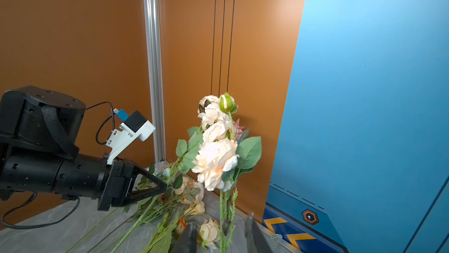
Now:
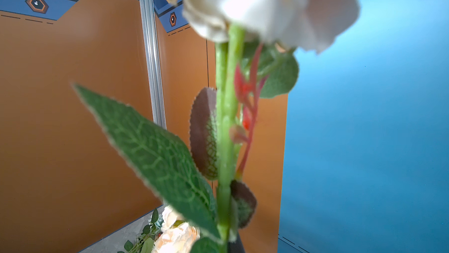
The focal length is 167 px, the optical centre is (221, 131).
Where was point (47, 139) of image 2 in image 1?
[37, 79]
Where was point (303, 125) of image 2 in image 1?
[305, 79]
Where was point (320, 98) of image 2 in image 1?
[325, 53]
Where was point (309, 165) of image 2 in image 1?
[306, 117]
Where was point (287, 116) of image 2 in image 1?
[292, 71]
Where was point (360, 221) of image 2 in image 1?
[344, 163]
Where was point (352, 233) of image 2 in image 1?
[335, 174]
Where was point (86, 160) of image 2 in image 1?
hidden
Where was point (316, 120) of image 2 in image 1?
[318, 74]
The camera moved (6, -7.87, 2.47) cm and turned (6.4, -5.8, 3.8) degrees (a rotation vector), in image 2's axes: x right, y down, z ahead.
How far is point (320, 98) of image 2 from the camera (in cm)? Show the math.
Match in image 1: (325, 53)
Lens distortion: small, but non-square pixels can throw off triangulation
Depth: about 35.4 cm
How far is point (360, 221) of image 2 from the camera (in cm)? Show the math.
Match in image 1: (344, 163)
Lens distortion: small, but non-square pixels can throw off triangulation
Depth: about 35.0 cm
